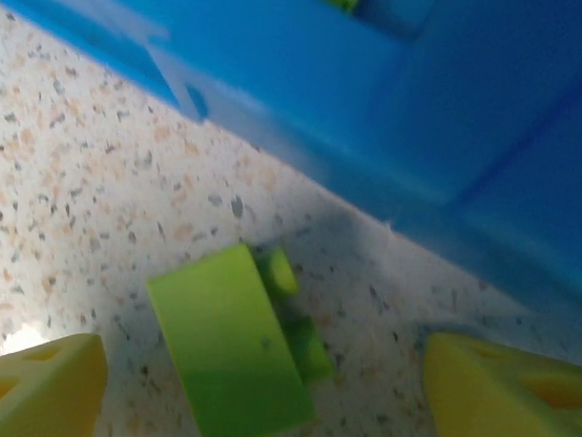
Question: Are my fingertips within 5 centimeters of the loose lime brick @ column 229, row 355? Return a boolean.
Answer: True

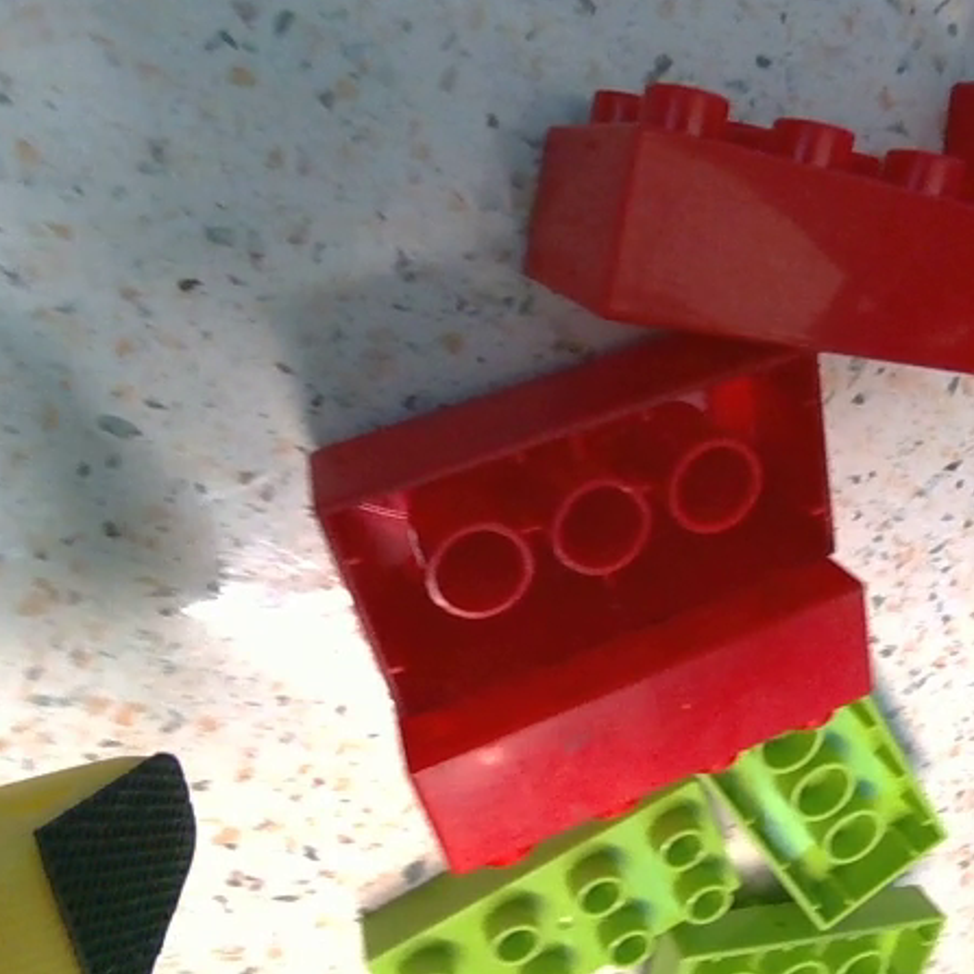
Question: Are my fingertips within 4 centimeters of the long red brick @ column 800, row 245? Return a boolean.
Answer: False

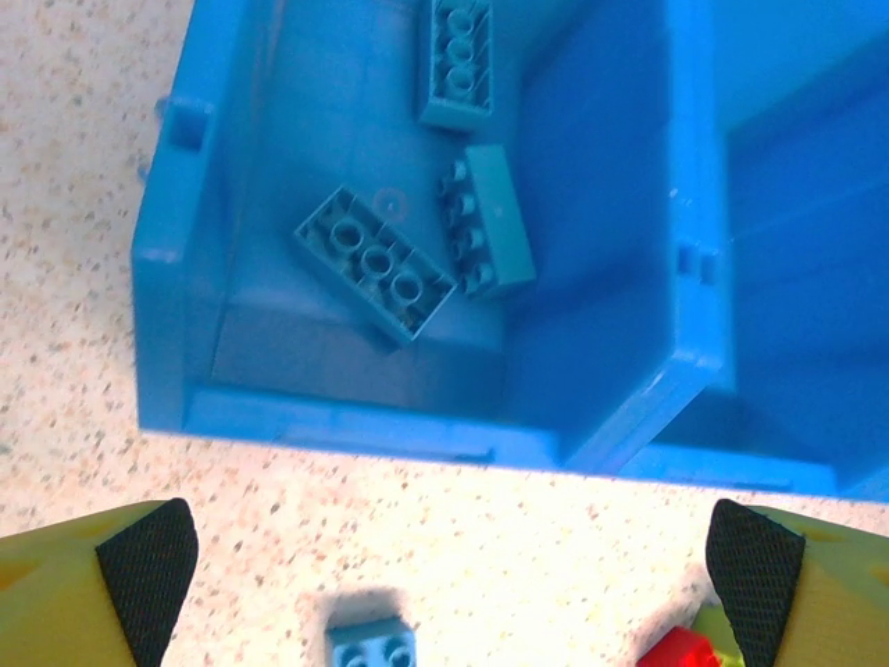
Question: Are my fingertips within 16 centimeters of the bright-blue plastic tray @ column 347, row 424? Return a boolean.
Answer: True

